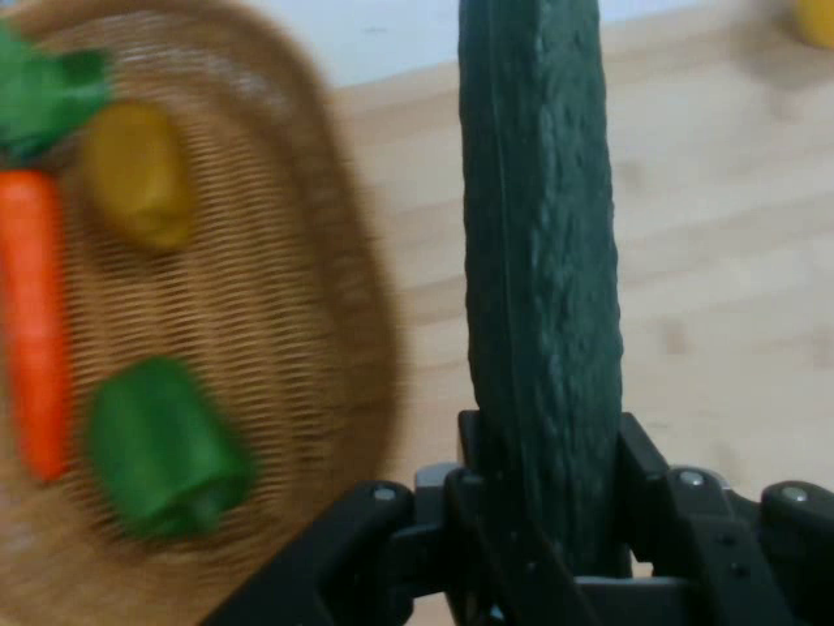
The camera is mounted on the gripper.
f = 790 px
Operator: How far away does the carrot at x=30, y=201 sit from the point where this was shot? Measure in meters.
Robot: 0.440 m
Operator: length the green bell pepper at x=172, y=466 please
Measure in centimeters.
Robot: 9.0 cm
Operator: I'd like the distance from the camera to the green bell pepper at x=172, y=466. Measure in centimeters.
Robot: 37.4 cm
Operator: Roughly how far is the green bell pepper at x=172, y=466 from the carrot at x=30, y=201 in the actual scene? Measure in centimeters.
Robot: 17.9 cm
